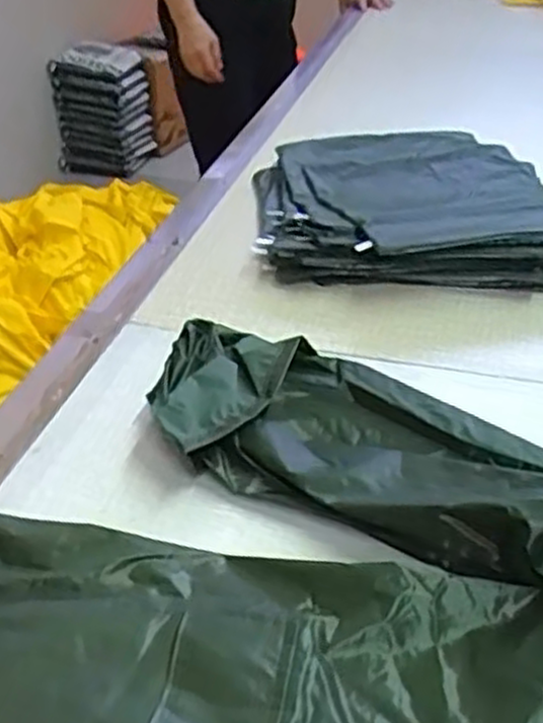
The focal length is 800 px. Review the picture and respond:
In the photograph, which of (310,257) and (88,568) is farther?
(310,257)

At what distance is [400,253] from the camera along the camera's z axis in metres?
0.77

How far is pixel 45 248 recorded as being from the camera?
1398 millimetres

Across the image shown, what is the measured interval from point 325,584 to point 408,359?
273mm

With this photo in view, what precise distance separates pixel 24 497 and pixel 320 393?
230 mm

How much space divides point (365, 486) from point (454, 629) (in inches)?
4.45

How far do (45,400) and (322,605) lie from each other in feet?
1.00

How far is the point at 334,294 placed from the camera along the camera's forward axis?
0.79 m

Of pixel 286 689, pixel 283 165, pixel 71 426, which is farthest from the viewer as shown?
pixel 283 165

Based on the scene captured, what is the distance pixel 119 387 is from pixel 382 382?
218 millimetres

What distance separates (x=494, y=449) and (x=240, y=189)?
1.855ft

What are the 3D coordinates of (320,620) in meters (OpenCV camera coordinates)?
(0.028, 0.149, 0.450)

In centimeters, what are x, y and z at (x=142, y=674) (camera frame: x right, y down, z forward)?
(-7.2, 17.4, 43.2)

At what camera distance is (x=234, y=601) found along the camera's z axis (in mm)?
465

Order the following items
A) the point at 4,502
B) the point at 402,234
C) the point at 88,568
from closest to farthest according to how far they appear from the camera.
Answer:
the point at 88,568 → the point at 4,502 → the point at 402,234

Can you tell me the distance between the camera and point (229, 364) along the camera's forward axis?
2.017 feet

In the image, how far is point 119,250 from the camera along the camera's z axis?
58.19 inches

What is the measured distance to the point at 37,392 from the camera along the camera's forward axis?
2.159 feet

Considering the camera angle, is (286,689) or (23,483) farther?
(23,483)

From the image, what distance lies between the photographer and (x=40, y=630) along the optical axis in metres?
0.45

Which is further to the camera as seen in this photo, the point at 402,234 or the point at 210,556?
the point at 402,234

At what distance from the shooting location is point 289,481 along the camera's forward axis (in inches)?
21.06

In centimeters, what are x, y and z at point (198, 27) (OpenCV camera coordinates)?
(-14.1, -64.2, 159.4)
